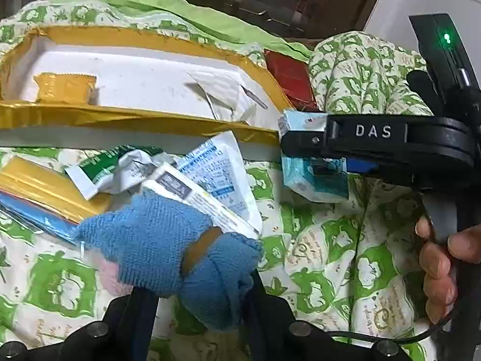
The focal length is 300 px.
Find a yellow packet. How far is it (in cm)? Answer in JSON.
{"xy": [22, 178], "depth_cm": 17.1}
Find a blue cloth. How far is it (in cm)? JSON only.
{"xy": [147, 235], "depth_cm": 9.8}
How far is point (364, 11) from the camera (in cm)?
90.5
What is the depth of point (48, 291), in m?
0.153
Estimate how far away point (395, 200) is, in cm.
21.6
